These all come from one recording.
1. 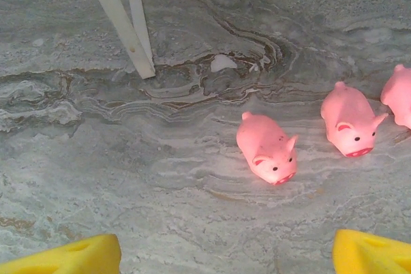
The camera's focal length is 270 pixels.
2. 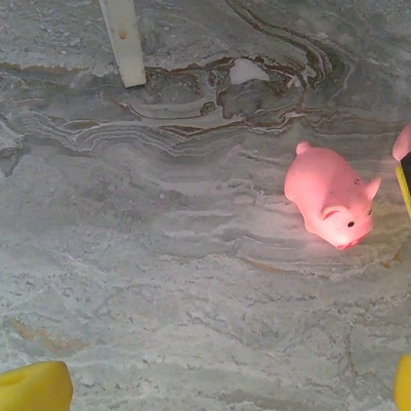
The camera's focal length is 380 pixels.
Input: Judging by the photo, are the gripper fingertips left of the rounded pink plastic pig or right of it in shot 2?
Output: left
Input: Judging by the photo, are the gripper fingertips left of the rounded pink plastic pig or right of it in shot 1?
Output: left
